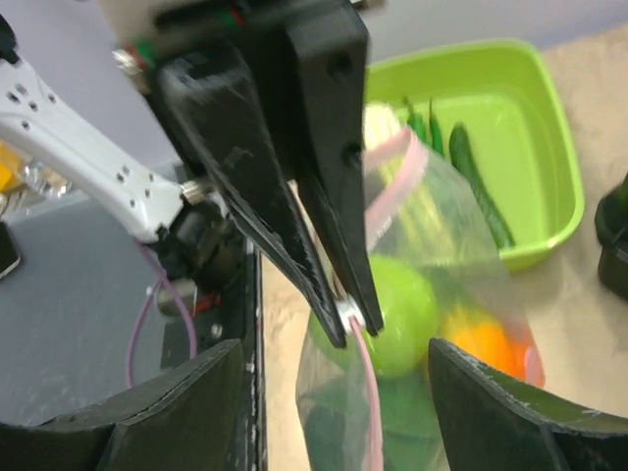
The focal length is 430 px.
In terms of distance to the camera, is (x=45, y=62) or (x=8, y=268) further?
(x=8, y=268)

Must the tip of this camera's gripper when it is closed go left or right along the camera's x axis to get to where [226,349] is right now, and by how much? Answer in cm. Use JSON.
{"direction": "left", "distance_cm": 3.1}

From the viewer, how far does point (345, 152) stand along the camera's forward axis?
0.14m

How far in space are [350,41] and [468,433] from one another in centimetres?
10.3

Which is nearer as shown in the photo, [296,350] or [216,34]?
[216,34]

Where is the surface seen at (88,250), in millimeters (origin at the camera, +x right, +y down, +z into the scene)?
(-377, 26, 734)

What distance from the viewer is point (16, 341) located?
66.8cm

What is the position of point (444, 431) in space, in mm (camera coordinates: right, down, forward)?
(37, 55, 116)

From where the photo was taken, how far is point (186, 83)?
0.11m

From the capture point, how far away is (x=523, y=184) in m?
0.53

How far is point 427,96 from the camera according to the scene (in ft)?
2.15

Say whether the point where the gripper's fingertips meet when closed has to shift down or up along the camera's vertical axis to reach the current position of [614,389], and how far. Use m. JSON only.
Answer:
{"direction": "down", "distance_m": 0.105}

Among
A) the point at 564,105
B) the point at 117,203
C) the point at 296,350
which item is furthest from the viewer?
the point at 564,105

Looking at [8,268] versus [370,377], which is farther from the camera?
[8,268]

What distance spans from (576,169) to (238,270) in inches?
16.79

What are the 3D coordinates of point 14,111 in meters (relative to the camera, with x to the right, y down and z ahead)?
(-0.256, -0.106, 0.378)

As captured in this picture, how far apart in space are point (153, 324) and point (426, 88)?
0.53 meters

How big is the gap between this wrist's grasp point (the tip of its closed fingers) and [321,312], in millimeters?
23

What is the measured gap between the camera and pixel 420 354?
0.721ft

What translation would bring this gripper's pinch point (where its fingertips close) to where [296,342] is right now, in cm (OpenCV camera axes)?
(-2.7, 9.2, 36.9)

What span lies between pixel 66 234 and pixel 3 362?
233 millimetres

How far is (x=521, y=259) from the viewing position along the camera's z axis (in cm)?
41.3

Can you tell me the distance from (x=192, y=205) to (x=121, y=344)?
24.3 cm

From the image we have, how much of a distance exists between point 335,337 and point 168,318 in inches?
18.53

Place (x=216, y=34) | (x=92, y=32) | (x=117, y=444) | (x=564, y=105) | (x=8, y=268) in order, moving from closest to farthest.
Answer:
(x=117, y=444) < (x=216, y=34) < (x=564, y=105) < (x=92, y=32) < (x=8, y=268)

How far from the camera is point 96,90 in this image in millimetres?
688

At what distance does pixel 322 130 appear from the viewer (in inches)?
5.23
